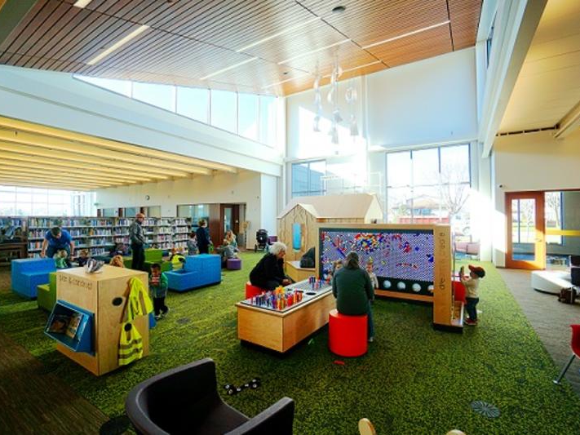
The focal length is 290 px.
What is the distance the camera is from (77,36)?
15.8 ft

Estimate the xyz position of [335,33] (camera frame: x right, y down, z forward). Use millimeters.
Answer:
(1122, -4577, 7262)

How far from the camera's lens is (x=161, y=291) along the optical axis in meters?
4.48

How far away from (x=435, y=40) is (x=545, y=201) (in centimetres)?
598

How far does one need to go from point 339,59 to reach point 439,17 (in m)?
2.78

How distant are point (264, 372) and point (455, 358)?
2.18 metres

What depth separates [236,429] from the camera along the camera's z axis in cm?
111

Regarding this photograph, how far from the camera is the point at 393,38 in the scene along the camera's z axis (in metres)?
8.51

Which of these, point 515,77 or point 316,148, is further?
point 316,148

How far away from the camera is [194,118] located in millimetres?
10924

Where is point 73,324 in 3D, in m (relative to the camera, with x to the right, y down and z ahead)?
(-2.36, 1.16, 3.06)

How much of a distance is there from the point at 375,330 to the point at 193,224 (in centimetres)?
1321

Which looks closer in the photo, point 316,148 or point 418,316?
point 418,316

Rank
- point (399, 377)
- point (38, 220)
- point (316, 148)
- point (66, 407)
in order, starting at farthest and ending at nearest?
point (316, 148) > point (38, 220) > point (399, 377) > point (66, 407)

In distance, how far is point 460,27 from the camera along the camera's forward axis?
8669mm

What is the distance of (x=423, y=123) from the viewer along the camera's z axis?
12153 millimetres

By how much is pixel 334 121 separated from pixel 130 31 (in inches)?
189

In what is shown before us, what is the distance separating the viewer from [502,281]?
7.35 meters

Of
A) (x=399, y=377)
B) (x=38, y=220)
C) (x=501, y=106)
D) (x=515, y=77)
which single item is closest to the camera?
(x=399, y=377)

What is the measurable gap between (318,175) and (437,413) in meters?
13.0

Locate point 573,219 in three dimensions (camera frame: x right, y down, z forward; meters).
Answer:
(8.33, 0.07, 8.88)

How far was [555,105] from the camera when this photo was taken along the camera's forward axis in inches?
271

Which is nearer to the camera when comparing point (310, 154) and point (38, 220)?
point (38, 220)
